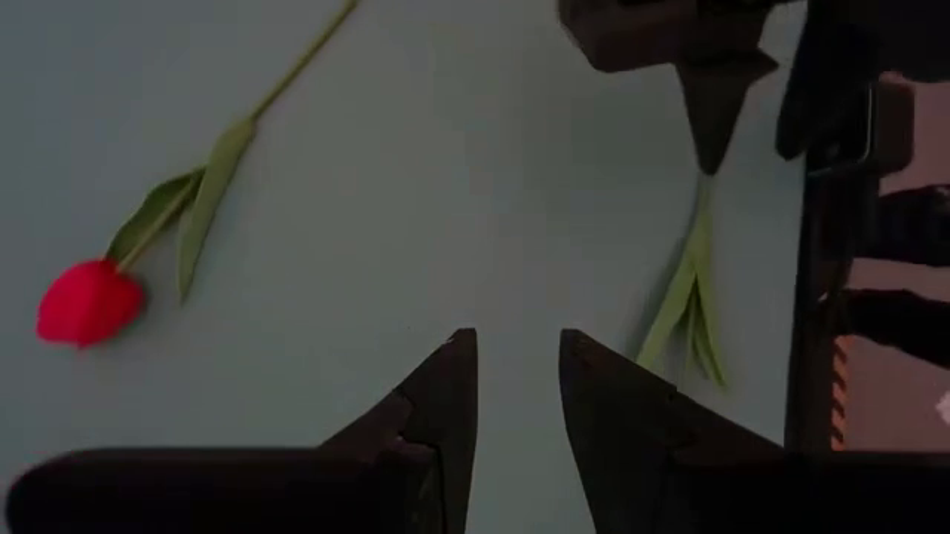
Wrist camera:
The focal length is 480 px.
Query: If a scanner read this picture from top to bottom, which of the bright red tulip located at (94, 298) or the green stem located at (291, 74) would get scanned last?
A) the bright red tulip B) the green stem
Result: A
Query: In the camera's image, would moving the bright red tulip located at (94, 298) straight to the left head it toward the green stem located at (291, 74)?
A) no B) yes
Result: A
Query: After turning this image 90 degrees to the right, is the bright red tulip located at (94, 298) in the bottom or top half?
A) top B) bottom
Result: A
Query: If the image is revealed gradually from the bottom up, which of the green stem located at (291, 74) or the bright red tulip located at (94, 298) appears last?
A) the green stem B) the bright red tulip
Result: A
